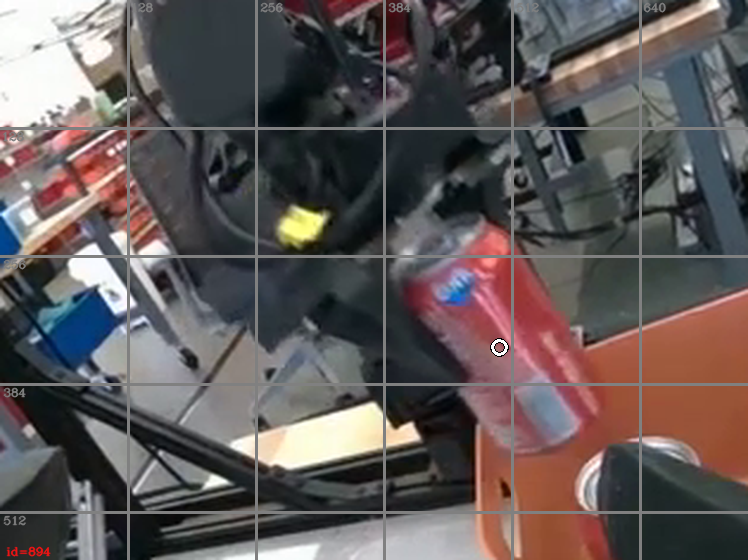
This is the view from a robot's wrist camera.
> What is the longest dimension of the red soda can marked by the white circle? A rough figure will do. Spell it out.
twelve centimetres
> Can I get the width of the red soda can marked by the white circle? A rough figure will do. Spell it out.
five centimetres
